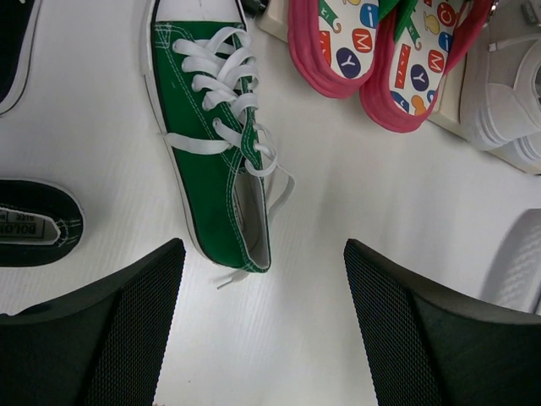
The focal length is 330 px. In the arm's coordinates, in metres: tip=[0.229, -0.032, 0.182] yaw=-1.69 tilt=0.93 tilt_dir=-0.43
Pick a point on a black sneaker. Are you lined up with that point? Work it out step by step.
Black sneaker: pixel (40, 215)
Where the gripper would land if lowered straight down: (202, 224)
Offset right in the picture ≈ -0.106 m
Offset up in the picture ≈ 0.011 m
Picture right, in the arm's axes = (cos(yaw), sin(yaw)) = (cos(-1.69), sin(-1.69)) = (-0.119, -0.993)
Picture up, in the arm's axes = (-sin(yaw), cos(yaw)) = (0.993, -0.119)
Move = offset right * picture right + offset up * picture up = -0.106 * (-0.119, -0.993) + 0.011 * (0.993, -0.119) = (0.024, 0.104) m
Goal = tip + move = (0.229, -0.032) + (0.024, 0.104) = (0.253, 0.072) m
Distance to move = sqrt(0.024^2 + 0.104^2) = 0.107 m
Lined up (within 0.02 m)? 0.107 >= 0.02, so no
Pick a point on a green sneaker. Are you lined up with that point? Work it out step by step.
Green sneaker: pixel (199, 71)
Where the gripper would land if lowered straight down: (202, 224)
Offset right in the picture ≈ -0.006 m
Offset up in the picture ≈ 0.118 m
Picture right, in the arm's axes = (cos(yaw), sin(yaw)) = (cos(-1.69), sin(-1.69)) = (-0.119, -0.993)
Picture up, in the arm's axes = (-sin(yaw), cos(yaw)) = (0.993, -0.119)
Move = offset right * picture right + offset up * picture up = -0.006 * (-0.119, -0.993) + 0.118 * (0.993, -0.119) = (0.118, -0.008) m
Goal = tip + move = (0.229, -0.032) + (0.118, -0.008) = (0.347, -0.040) m
Distance to move = sqrt(0.118^2 + (-0.008)^2) = 0.118 m
Lined up (within 0.02 m)? 0.118 >= 0.02, so no
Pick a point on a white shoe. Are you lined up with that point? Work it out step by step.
White shoe: pixel (500, 107)
Where the gripper would land if lowered straight down: (202, 224)
Offset right in the picture ≈ 0.315 m
Offset up in the picture ≈ 0.121 m
Picture right, in the arm's axes = (cos(yaw), sin(yaw)) = (cos(-1.69), sin(-1.69)) = (-0.119, -0.993)
Picture up, in the arm's axes = (-sin(yaw), cos(yaw)) = (0.993, -0.119)
Move = offset right * picture right + offset up * picture up = 0.315 * (-0.119, -0.993) + 0.121 * (0.993, -0.119) = (0.083, -0.327) m
Goal = tip + move = (0.229, -0.032) + (0.083, -0.327) = (0.312, -0.359) m
Distance to move = sqrt(0.083^2 + (-0.327)^2) = 0.337 m
Lined up (within 0.02 m)? 0.337 >= 0.02, so no
